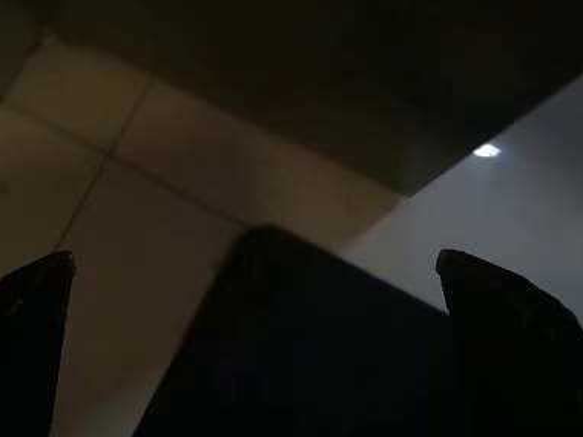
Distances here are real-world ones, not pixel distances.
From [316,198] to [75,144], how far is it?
0.308 meters

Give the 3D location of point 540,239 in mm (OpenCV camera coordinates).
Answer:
(279, 24, 727)

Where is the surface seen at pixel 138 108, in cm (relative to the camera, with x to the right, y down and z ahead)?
(-19.2, -13.9, 75.8)

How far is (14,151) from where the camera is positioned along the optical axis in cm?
75.1

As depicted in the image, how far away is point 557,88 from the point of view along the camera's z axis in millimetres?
363

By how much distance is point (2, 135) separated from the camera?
0.755 m

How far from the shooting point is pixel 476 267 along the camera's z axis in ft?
0.343

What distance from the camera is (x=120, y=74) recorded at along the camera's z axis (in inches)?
30.11

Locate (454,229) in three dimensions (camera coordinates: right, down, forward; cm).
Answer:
(18.5, 1.2, 72.9)

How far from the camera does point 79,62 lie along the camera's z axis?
768mm

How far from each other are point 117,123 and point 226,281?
0.797 feet

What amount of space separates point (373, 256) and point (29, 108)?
1.542 ft

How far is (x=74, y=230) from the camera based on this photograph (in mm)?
730

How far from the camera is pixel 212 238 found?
726mm

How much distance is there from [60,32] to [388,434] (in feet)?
2.050

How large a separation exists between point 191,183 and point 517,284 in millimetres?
664

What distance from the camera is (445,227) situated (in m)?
0.729

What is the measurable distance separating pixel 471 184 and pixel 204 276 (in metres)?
0.326
